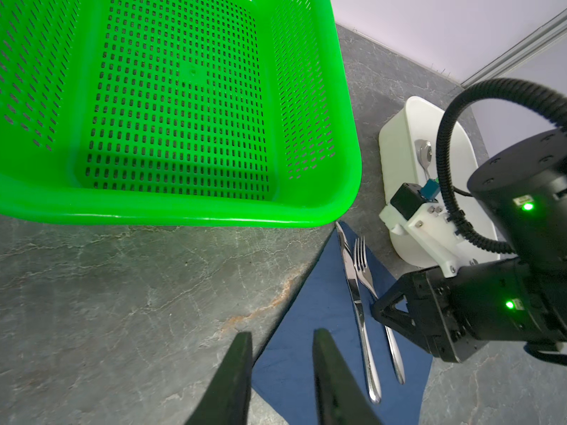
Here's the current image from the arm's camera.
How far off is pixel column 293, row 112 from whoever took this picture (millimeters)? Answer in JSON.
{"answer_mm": 277}

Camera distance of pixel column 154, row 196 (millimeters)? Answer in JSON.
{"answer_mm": 131}

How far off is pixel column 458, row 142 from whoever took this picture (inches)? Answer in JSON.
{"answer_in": 16.6}

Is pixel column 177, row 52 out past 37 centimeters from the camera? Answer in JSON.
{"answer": false}

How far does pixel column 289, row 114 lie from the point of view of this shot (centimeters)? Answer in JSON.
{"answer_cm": 28.1}

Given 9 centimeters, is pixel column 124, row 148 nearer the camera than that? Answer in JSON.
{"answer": false}

